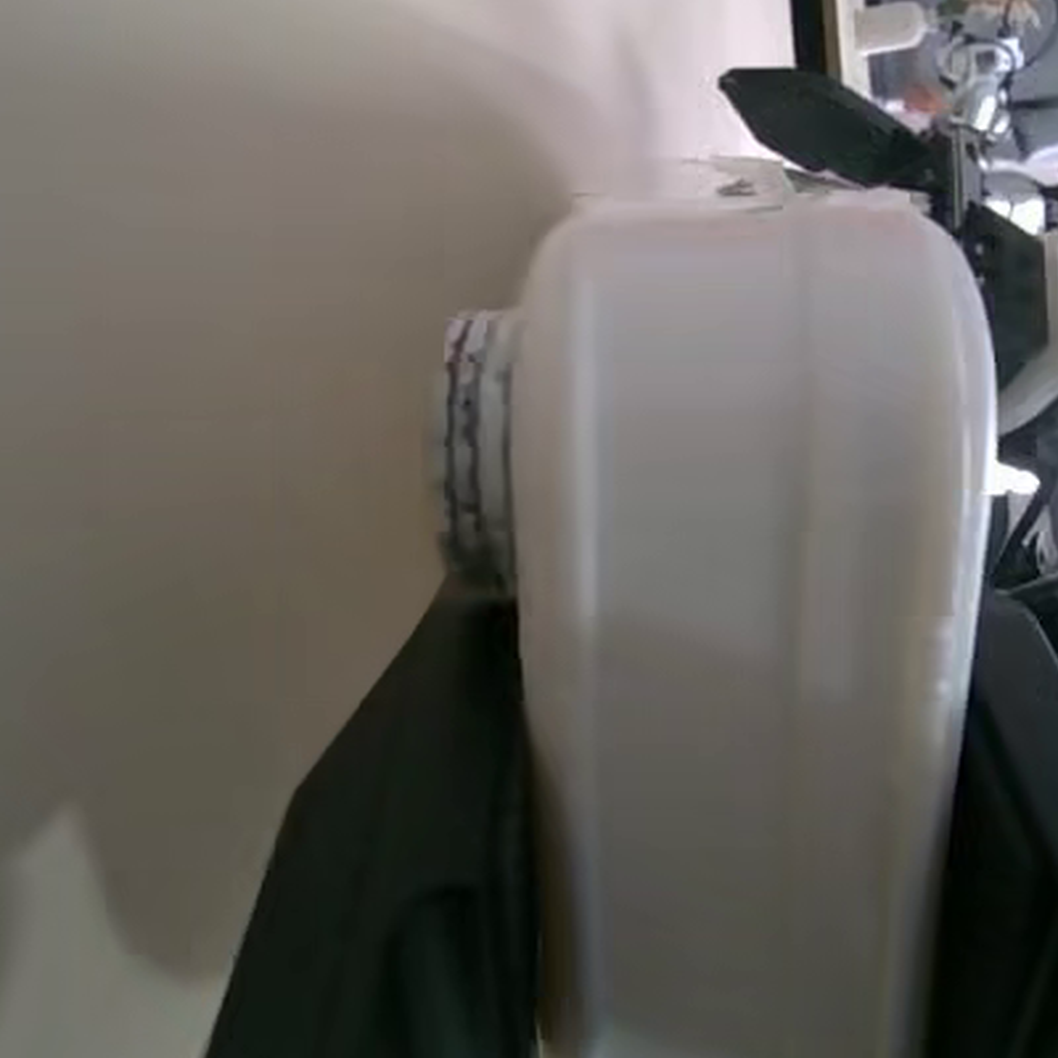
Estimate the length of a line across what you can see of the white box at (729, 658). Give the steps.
Physical span ≈ 2.7 cm
Endpoints: (522, 658), (972, 658)
Span in pixels = 972 - 522 = 450 px
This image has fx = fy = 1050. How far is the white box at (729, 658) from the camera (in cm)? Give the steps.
Depth = focal length × physical span / span in pixels = 1050 × 2.7 / 450 = 6.3 cm
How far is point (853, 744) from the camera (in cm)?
6.2
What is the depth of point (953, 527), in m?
0.06
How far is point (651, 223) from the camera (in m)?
0.06
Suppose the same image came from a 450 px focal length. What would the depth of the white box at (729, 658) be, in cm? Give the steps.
Depth = focal length × physical span / span in pixels = 450 × 2.7 / 450 = 2.7 cm
